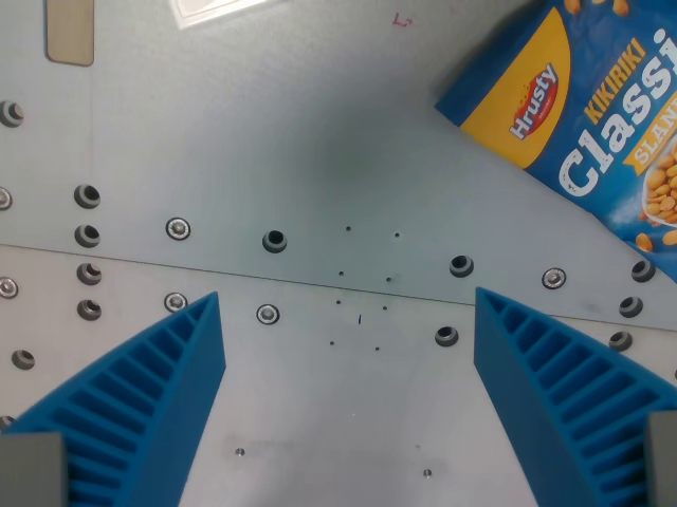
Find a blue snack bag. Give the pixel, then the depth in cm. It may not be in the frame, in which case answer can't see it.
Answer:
(592, 116), 35.1 centimetres
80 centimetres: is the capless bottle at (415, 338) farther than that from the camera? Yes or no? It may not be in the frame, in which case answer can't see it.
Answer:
can't see it
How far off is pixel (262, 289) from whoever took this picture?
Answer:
The camera sees pixel (262, 289) at a depth of 41.3 centimetres.
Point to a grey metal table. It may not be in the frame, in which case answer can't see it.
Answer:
(317, 137)
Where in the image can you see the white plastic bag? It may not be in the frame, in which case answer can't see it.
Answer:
can't see it
